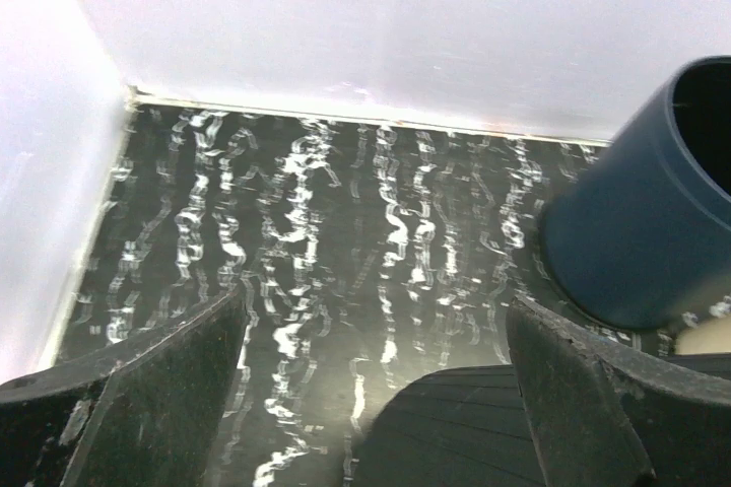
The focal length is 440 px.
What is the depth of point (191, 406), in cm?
10.4
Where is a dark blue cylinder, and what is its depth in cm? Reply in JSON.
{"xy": [682, 222], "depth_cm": 41.0}
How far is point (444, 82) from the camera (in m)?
0.653
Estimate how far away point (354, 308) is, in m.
0.556
